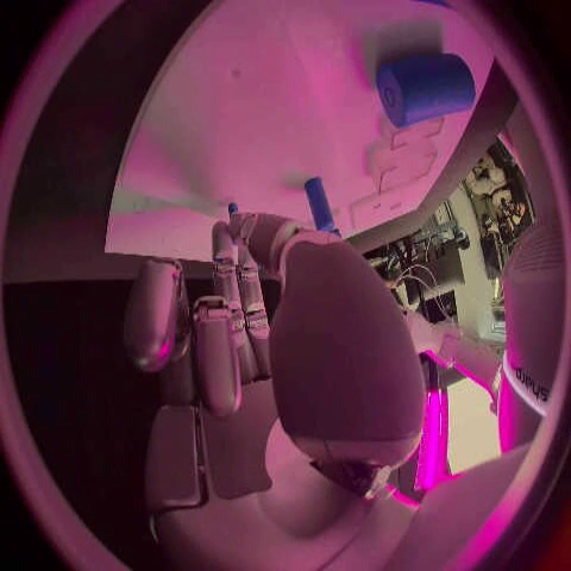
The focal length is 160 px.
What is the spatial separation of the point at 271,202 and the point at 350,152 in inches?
3.40

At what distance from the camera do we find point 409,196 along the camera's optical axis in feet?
0.682

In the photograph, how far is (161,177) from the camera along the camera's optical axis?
82mm

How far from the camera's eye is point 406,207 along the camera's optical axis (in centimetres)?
24.9

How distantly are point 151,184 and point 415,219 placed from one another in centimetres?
57.7

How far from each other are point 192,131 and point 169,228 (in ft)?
0.307

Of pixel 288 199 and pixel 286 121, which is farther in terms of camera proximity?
pixel 288 199

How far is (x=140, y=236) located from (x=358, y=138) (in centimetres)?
21.4

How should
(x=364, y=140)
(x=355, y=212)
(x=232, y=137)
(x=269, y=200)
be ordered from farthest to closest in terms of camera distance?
(x=355, y=212) > (x=269, y=200) > (x=364, y=140) > (x=232, y=137)

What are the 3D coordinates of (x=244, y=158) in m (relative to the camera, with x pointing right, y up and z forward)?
(-0.027, 0.073, 0.101)

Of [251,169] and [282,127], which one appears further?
[251,169]

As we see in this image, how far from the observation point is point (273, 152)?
103 millimetres

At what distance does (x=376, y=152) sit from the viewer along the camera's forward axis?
11.6 cm

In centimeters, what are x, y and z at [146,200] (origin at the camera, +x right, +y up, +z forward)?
(-10.4, 5.2, 9.1)

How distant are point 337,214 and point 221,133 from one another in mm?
188

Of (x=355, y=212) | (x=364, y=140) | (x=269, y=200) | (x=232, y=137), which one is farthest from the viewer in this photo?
(x=355, y=212)

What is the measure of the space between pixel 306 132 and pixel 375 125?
2.34 inches

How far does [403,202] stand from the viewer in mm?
223

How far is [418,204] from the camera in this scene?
0.250 m

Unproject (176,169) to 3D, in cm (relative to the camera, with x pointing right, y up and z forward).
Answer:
(-7.1, 6.2, 8.4)

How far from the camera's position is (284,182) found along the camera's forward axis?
136mm

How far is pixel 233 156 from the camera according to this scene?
0.095 metres

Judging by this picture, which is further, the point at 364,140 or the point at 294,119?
the point at 364,140
